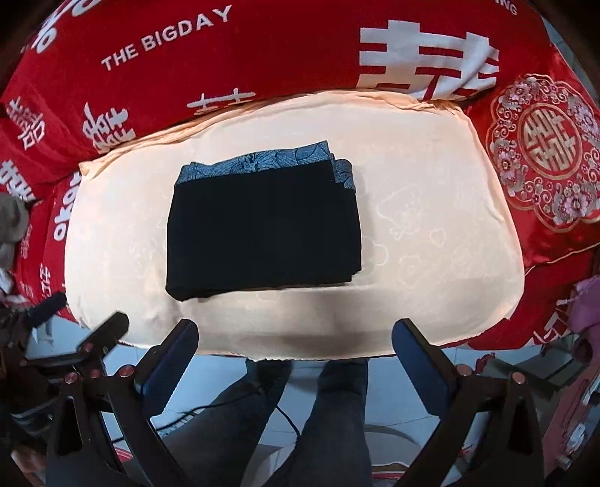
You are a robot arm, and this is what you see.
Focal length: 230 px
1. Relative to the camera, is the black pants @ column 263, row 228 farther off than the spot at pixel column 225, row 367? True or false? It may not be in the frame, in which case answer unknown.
False
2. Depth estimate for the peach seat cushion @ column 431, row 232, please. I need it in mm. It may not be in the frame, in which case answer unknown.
About 342 mm
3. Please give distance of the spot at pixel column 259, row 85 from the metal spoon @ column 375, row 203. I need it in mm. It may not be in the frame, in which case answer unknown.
unknown
